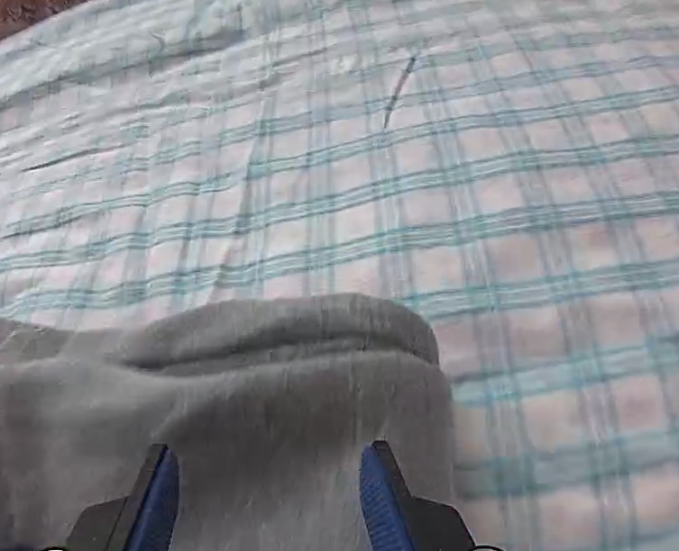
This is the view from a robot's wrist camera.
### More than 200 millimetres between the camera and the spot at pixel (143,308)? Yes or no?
yes

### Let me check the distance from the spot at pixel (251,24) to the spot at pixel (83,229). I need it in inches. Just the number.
8.4

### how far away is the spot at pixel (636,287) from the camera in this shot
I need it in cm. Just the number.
19.8

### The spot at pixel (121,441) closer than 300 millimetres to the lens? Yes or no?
yes

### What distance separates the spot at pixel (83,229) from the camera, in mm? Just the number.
302

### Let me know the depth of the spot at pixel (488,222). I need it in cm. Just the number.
23.4

